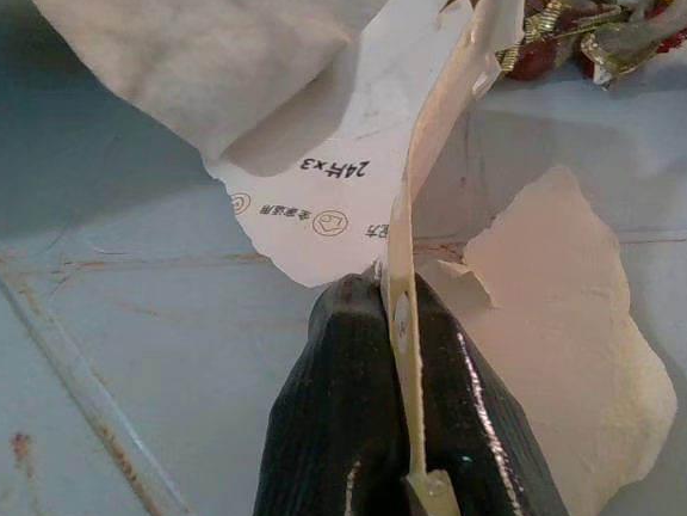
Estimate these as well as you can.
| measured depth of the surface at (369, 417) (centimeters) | 6.1 |
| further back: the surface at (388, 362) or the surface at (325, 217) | surface at (325, 217) |
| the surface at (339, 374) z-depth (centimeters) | 6.2 |
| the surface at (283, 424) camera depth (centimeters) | 6.0 |
